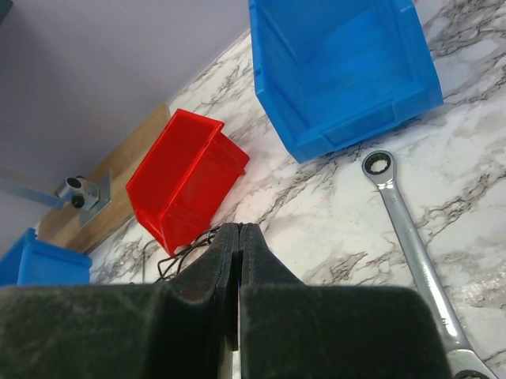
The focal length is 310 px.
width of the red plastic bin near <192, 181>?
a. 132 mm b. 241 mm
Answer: a.
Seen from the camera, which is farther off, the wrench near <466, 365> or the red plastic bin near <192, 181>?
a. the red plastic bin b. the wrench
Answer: a.
